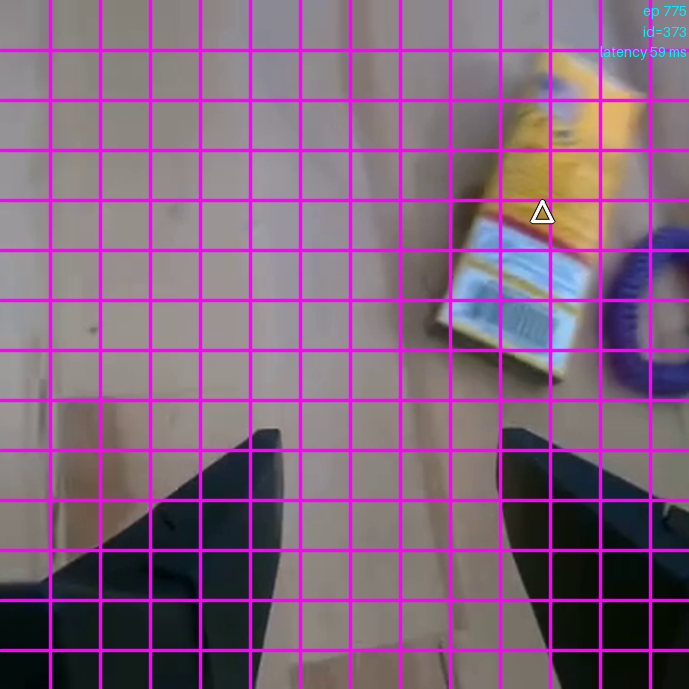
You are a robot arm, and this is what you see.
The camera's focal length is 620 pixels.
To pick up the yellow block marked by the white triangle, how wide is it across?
3.6 centimeters
